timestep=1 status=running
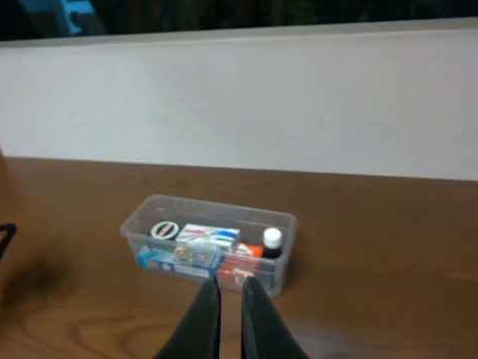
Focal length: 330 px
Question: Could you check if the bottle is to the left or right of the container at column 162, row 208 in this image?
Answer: right

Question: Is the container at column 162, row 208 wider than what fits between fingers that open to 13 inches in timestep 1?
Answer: no

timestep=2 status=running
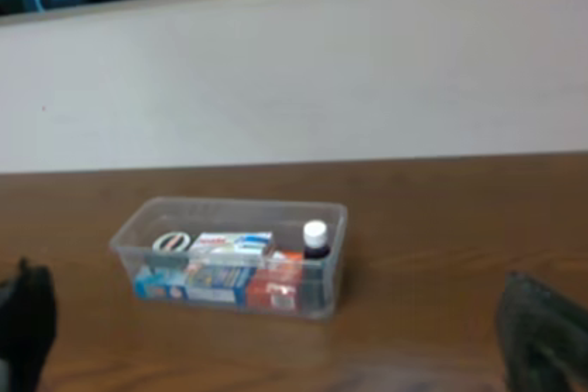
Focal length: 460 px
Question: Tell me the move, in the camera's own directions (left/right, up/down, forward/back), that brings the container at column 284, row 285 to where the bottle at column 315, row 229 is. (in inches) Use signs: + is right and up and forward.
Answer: +1.5, +2.8, +0.0

